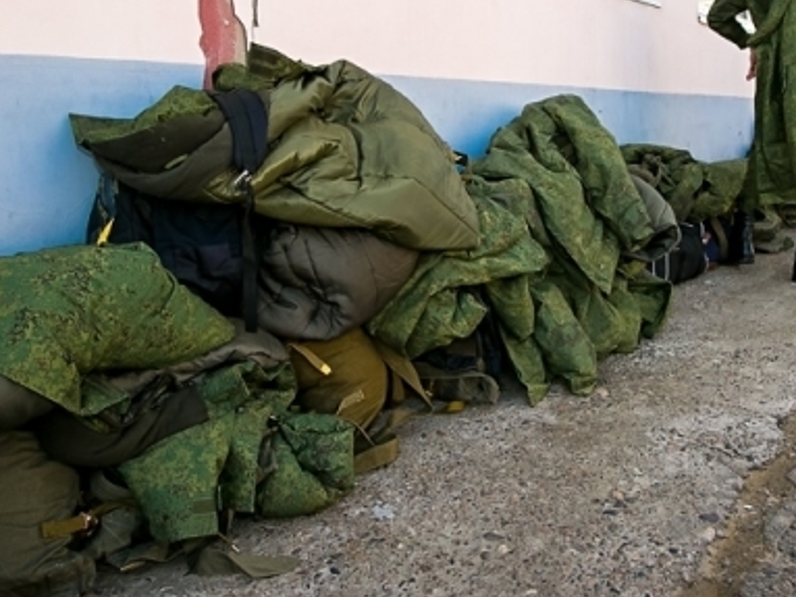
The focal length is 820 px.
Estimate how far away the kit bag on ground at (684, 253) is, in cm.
407.6
